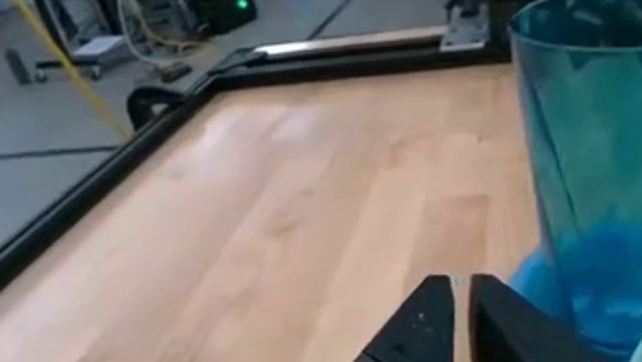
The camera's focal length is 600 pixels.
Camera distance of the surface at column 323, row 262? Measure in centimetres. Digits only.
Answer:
40.4
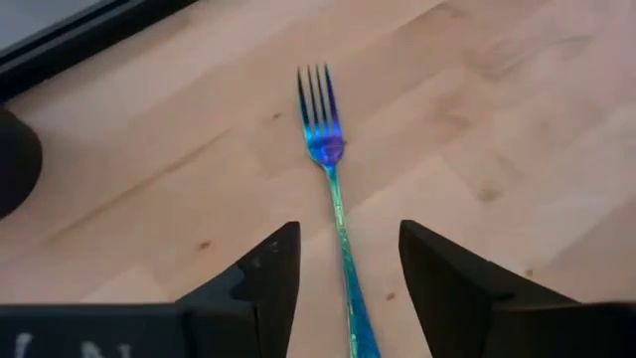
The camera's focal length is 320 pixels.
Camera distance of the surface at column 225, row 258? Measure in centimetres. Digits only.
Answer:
20.0
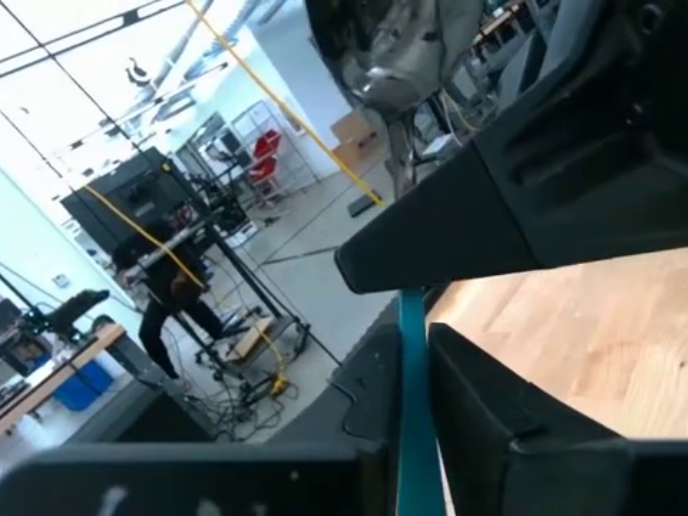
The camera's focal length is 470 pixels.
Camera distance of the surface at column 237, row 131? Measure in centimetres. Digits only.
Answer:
609.2
